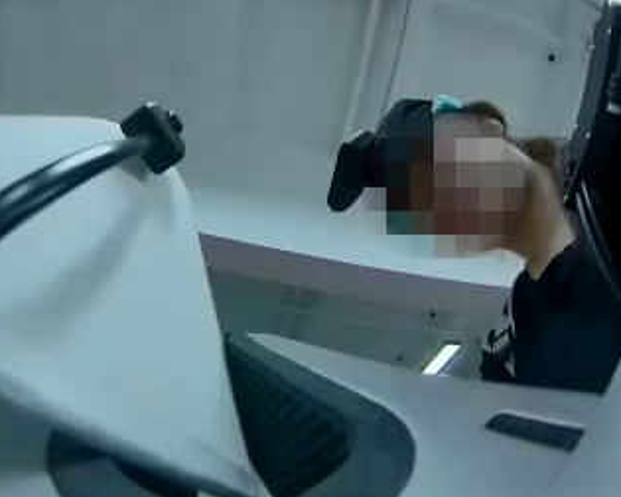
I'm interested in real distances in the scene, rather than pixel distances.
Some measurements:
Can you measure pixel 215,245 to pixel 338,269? 0.61 meters
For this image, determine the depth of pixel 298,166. 2.36 meters
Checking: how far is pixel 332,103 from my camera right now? 2.31 meters
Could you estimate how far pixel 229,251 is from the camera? 1.42 meters
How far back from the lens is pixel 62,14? 1.58 meters
